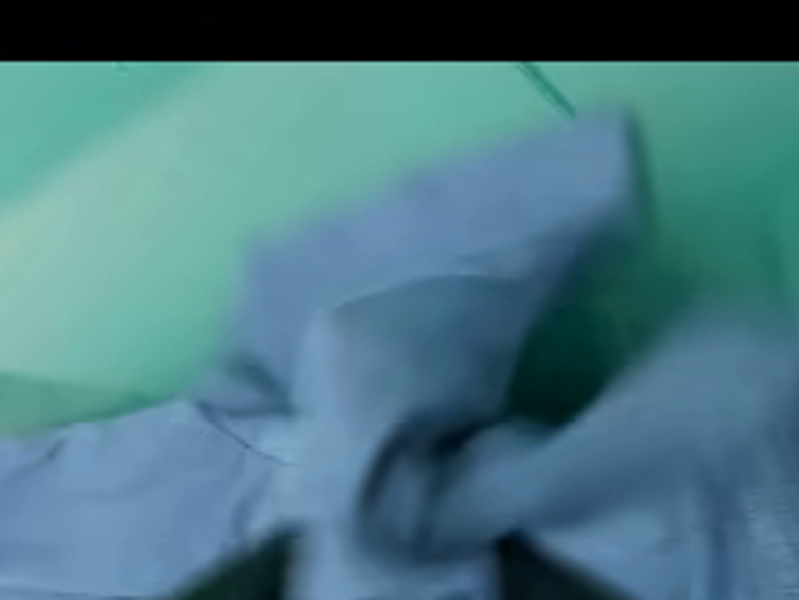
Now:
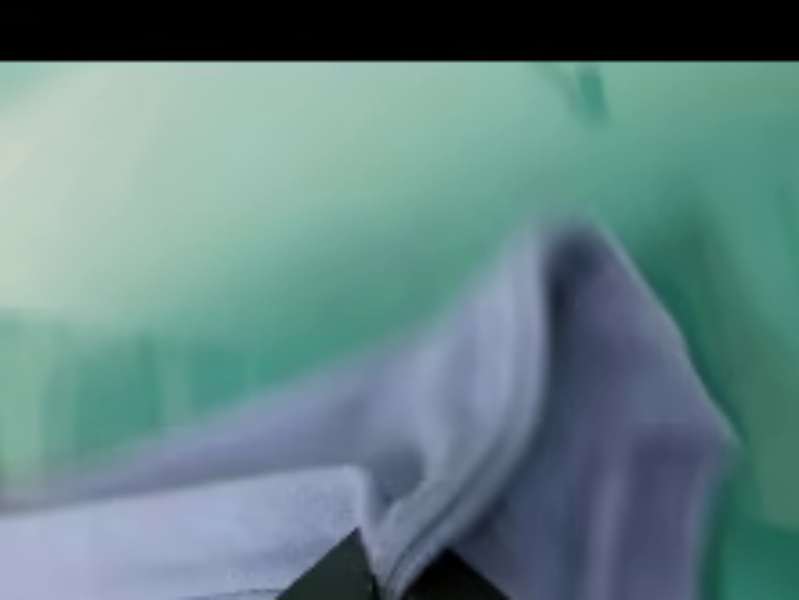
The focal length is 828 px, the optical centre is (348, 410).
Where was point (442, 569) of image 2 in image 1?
on the gripper
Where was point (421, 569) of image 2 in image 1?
on the gripper
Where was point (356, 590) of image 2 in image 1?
on the gripper
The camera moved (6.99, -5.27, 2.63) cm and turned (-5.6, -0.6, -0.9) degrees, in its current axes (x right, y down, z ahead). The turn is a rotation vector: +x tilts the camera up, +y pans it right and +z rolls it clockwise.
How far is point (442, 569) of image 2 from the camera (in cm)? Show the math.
Match in image 1: it moves with the camera, so can't triangulate
Estimated depth ≈ 13.6 cm
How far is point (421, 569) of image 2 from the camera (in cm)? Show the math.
Match in image 1: it moves with the camera, so can't triangulate
Estimated depth ≈ 13.7 cm
